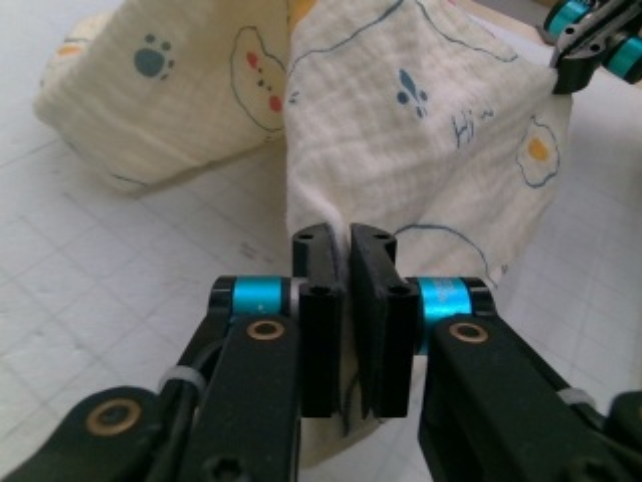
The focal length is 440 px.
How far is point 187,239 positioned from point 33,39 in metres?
0.18

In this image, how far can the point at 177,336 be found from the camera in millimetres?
154

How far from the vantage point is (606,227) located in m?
0.25

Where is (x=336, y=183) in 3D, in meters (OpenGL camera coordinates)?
(0.004, 0.016, -0.121)

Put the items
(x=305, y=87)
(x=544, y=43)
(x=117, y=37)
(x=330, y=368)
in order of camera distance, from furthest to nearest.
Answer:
(x=544, y=43), (x=117, y=37), (x=305, y=87), (x=330, y=368)

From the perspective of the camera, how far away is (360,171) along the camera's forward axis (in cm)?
12.2

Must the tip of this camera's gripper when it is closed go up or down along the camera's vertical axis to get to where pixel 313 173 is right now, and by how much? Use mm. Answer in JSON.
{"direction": "up", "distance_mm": 26}

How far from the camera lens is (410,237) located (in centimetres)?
12.6

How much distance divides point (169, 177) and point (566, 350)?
191 mm

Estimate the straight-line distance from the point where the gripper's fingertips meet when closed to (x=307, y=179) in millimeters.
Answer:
26

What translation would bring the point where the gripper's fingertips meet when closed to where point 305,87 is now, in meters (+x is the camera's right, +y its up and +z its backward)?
(-0.008, 0.053, -0.014)

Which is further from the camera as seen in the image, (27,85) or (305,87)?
(27,85)

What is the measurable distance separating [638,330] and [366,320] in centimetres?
18.5

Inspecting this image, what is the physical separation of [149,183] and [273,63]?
0.08 meters

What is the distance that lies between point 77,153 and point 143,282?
82 millimetres

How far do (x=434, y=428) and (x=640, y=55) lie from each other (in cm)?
19.3

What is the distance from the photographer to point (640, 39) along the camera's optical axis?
0.19 meters

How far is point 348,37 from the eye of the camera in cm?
13.0

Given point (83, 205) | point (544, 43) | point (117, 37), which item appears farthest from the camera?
point (544, 43)

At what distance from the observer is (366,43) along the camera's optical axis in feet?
0.43

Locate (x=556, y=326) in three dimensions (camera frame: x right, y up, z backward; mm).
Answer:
(104, -38, -197)

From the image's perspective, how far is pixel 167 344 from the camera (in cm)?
15.1

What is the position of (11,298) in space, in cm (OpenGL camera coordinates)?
(-11.1, -2.0, -14.9)

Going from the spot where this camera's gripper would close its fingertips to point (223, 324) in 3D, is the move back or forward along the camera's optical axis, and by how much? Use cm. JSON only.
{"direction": "back", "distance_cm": 3.5}

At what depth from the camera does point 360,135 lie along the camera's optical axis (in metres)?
0.12

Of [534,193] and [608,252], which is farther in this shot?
[608,252]

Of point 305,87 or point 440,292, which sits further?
point 305,87
